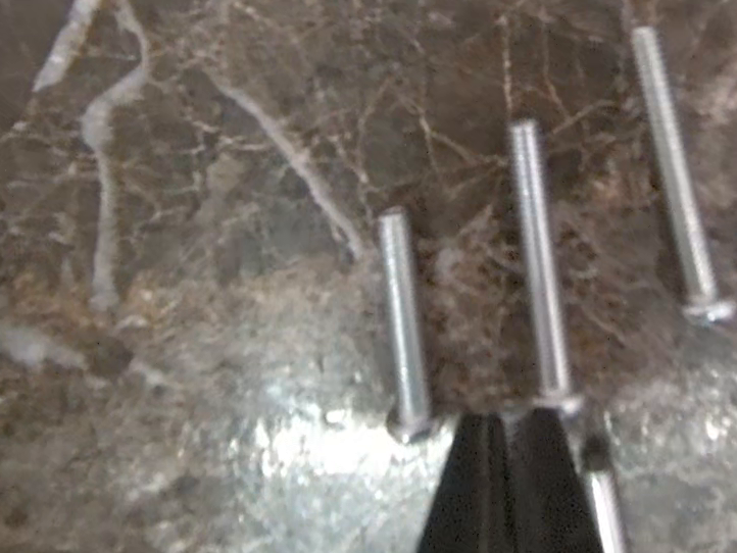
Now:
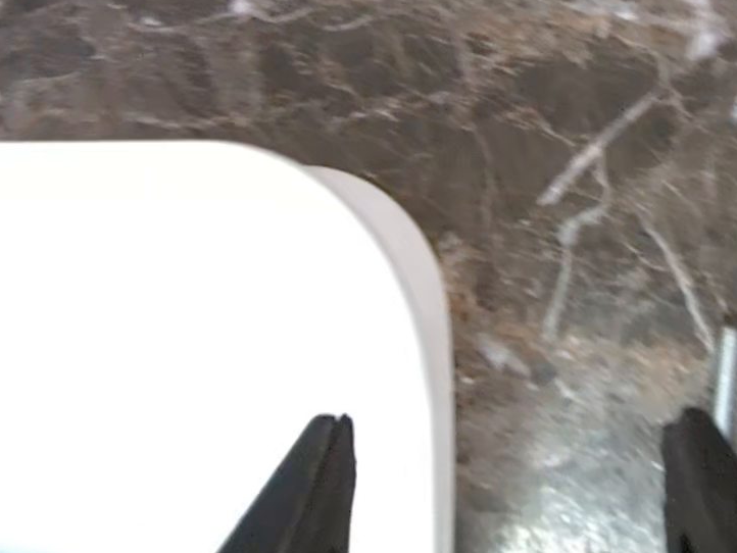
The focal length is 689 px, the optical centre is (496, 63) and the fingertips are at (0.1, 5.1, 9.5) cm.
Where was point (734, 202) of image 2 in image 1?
[351, 10]
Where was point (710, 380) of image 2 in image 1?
[370, 299]
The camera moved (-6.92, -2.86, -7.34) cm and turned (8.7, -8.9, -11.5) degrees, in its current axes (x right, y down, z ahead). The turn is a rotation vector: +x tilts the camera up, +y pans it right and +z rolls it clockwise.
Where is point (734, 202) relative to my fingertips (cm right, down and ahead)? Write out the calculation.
Match in image 1: (351, 10)
Lens distortion: small
Corrected for the turn = (351, 10) rotated by (-8.7, 8.9, 11.5) degrees = (463, 98)
Disparity in x = 463 - 734 = -271 px
Pixels from centre = 463 - 496 = -33 px
Depth = (focal length * move right - pixels from centre * move ahead) / disparity = (689 * (-6.92) - (-33) * (-7.34)) / (-271) = (-4767.88 - 242.22) / (-271) = -5010.1 / (-271) = 18.5 cm
Right of the camera ≈ 6.4 cm
Down from the camera ≈ 3.5 cm
Offset = (right, down, depth) - fingertips = (6.4, 3.5, 18.5) - (0.1, 5.1, 9.5) = (6.3, -1.6, 9.0) cm
Would the fingertips close on that exact spot? no
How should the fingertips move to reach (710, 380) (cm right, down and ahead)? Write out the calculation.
Match in image 1: (370, 299)
Lens distortion: small
Corrected for the turn = (370, 299) rotated by (-8.7, 8.9, 11.5) degrees = (417, 395)
Disparity in x = 417 - 710 = -293 px
Pixels from centre = 417 - 496 = -79 px
Depth = (focal length * move right - pixels from centre * move ahead) / disparity = (689 * (-6.92) - (-79) * (-7.34)) / (-293) = (-4767.88 - 579.86) / (-293) = -5347.74 / (-293) = 18.3 cm
Right of the camera ≈ 5.7 cm
Down from the camera ≈ 7.9 cm
Offset = (right, down, depth) - fingertips = (5.7, 7.9, 18.3) - (0.1, 5.1, 9.5) = (5.6, 2.8, 8.8) cm
Would the fingertips close on that exact spot? no
